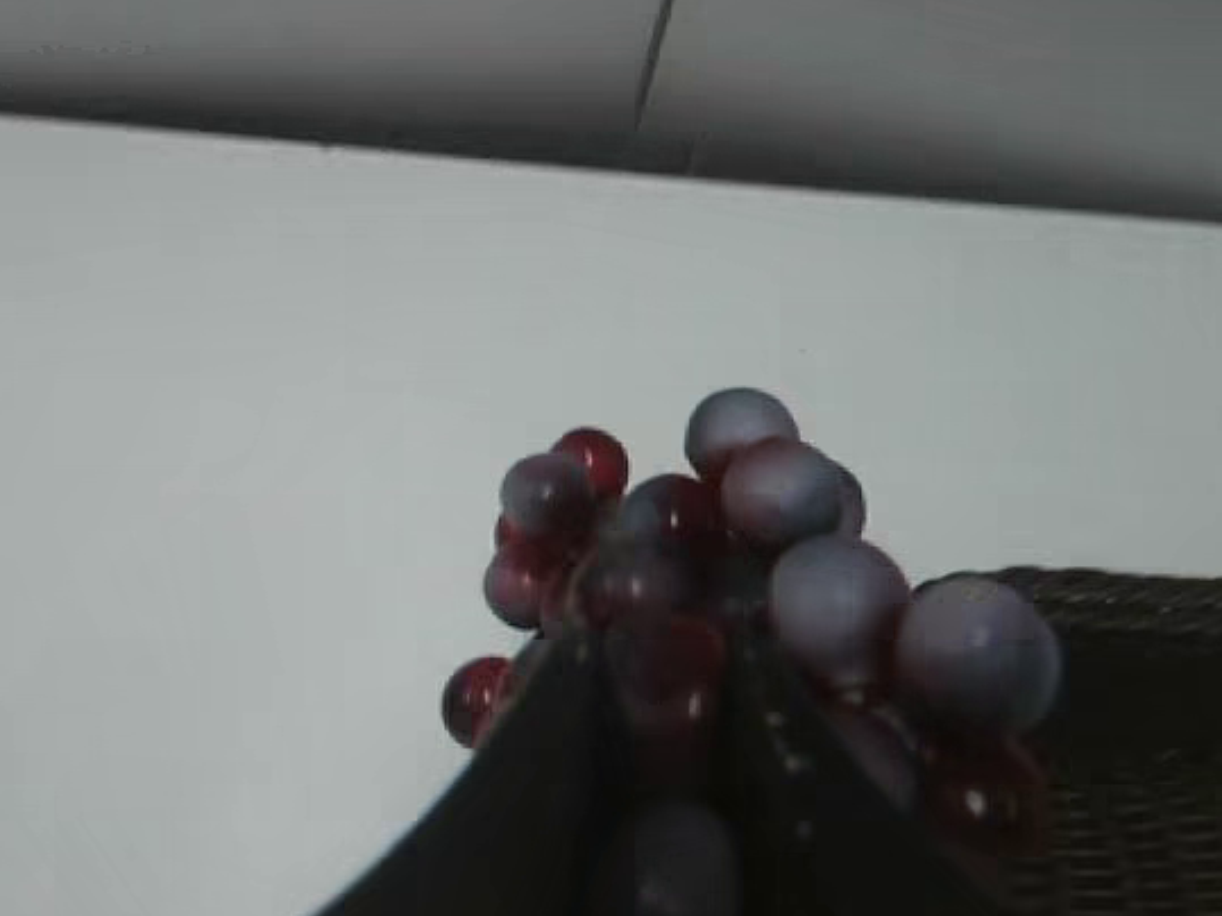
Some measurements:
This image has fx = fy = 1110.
[request] How wide must the gripper open to fit around the grape at x=980, y=660? Use metres. Just the number.
[reply] 0.017
[request] How far does the grape at x=980, y=660 lie from the point of view of this shot? Use metres. Just the number.
[reply] 0.114
